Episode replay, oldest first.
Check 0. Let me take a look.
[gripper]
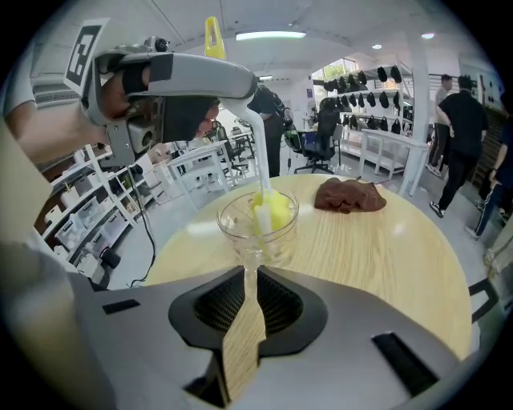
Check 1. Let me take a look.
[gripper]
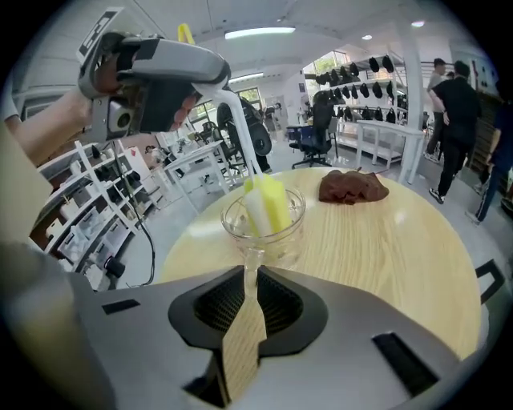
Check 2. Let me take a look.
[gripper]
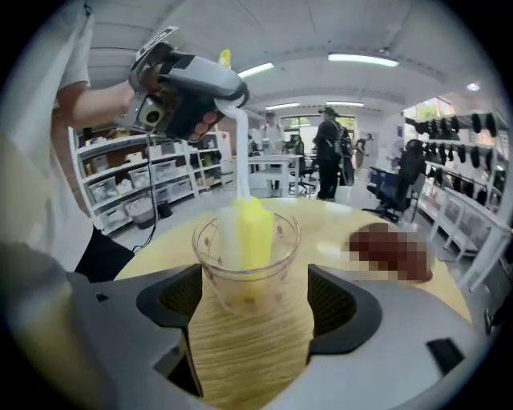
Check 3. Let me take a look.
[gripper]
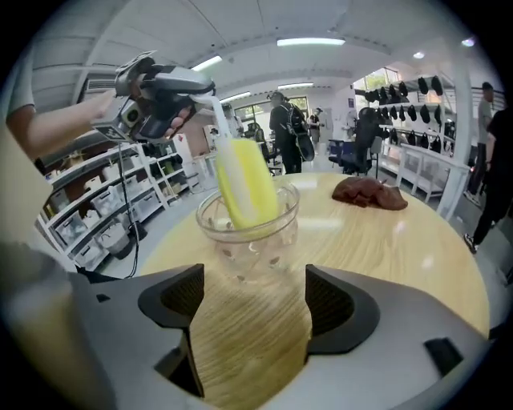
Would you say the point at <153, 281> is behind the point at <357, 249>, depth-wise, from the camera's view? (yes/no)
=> No.
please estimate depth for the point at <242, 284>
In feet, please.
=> 0.4 ft.
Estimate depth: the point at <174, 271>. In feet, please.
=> 0.2 ft.
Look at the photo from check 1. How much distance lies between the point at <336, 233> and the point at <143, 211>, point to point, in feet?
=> 10.1 ft.
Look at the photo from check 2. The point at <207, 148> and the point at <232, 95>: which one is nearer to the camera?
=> The point at <232, 95>.
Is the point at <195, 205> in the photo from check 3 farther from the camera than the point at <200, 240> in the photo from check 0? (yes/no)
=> Yes.
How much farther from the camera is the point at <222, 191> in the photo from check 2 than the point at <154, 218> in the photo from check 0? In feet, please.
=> 3.2 ft.
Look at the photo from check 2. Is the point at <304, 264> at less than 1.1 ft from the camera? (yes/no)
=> Yes.
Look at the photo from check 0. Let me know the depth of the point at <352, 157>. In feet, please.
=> 7.6 ft.
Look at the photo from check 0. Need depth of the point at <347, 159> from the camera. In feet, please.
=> 7.5 ft.
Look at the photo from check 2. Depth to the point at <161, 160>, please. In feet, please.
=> 6.1 ft.
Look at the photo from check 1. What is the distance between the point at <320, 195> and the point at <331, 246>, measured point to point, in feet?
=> 0.4 ft.
